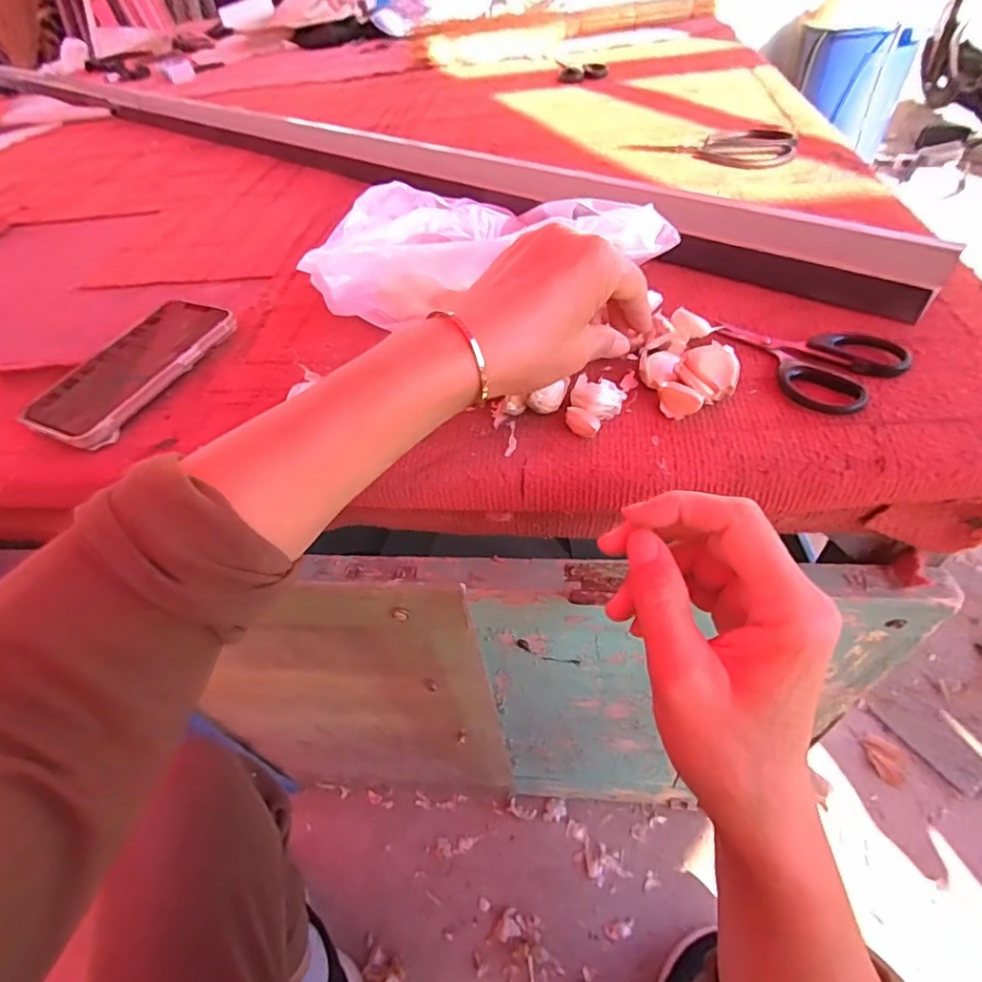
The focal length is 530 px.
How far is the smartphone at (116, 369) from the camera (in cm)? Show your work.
Opposite edges: (55, 440), (219, 307)
Real size across the view ≈ 15.4 cm
Size in the image = sqrt((219 - 55)^2 + (440 - 307)^2) = 211 px
Depth = focal length * real size / size in the image = 530 * 15.4 / 211 = 38.7 cm
